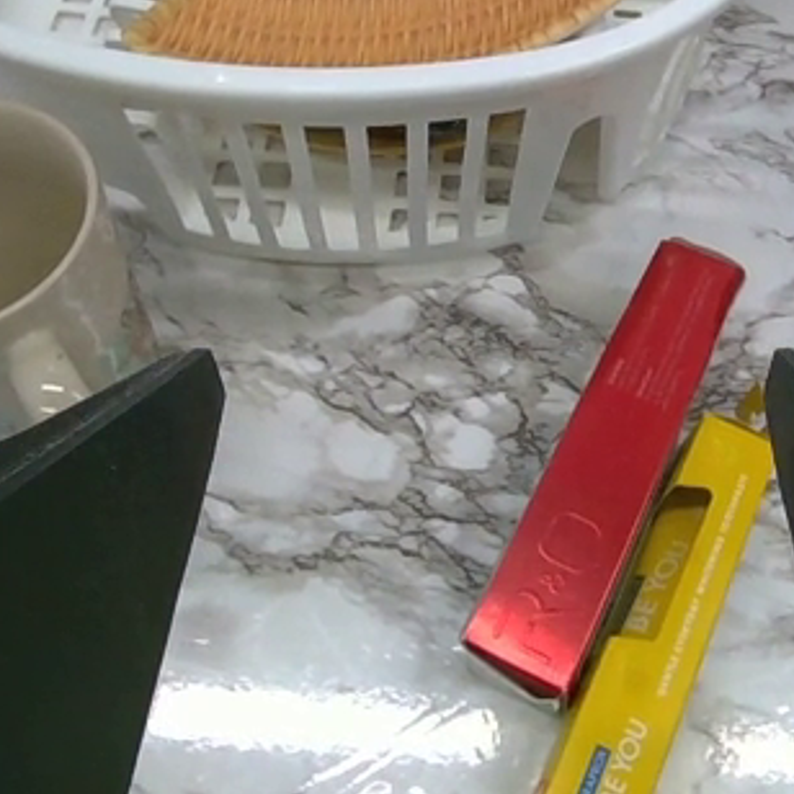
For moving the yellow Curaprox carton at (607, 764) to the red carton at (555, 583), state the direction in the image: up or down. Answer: up
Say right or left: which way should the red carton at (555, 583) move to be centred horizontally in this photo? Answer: left
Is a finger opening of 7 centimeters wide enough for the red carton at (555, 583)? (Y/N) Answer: Y
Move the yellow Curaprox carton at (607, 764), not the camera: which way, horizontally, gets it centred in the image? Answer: left
